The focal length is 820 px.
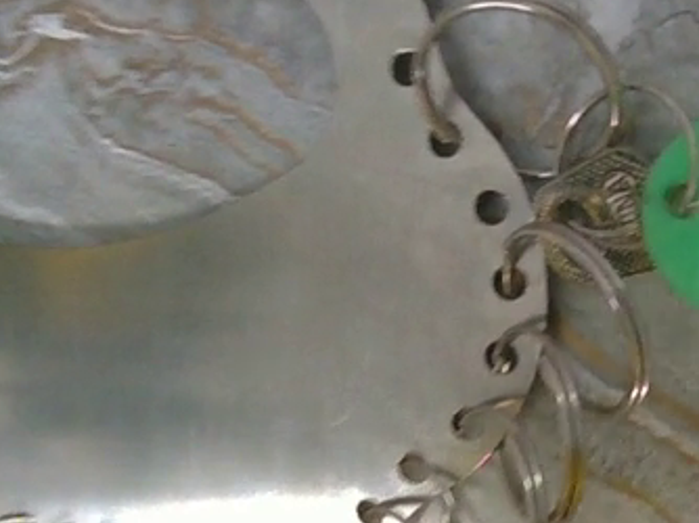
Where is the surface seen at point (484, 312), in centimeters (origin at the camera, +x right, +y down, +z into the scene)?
(1.7, 0.6, 10.0)

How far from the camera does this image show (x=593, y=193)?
93mm

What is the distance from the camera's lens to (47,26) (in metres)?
0.135

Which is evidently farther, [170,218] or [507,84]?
[170,218]

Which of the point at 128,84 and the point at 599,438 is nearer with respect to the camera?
the point at 599,438

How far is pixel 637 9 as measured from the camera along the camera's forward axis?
0.292 ft

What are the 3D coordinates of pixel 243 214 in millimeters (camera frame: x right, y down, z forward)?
(-14, -6, 118)

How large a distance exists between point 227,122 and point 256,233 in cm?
1.6

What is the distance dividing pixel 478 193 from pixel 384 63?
21 millimetres

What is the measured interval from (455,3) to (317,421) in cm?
5.7

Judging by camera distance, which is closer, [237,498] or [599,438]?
[599,438]

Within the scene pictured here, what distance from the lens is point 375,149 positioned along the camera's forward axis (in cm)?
10.7

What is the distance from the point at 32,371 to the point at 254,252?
5.0 centimetres

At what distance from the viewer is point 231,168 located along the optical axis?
119mm

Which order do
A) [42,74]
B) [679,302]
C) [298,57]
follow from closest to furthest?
[679,302], [298,57], [42,74]

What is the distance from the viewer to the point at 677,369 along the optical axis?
0.088 meters

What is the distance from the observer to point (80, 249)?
0.442 feet

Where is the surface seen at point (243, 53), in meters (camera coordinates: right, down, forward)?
(-0.014, -0.028, 0.116)

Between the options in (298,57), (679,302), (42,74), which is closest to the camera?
(679,302)

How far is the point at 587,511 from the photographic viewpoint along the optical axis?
94mm

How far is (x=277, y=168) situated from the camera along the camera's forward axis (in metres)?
0.115

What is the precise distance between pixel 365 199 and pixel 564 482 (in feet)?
0.144
